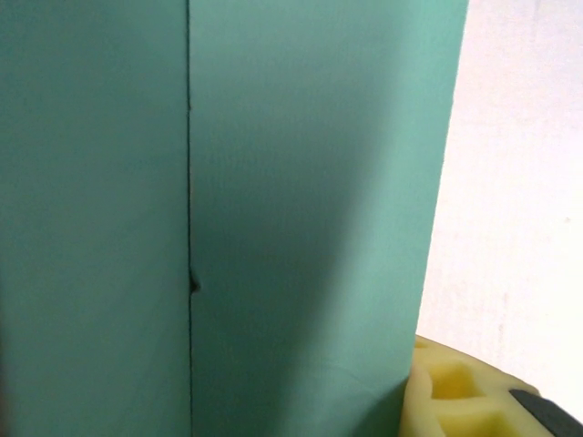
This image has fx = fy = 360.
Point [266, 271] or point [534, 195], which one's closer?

point [266, 271]

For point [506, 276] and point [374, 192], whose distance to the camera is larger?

point [506, 276]

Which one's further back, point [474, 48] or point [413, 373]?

point [474, 48]

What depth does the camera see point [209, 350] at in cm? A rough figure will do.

7 centimetres

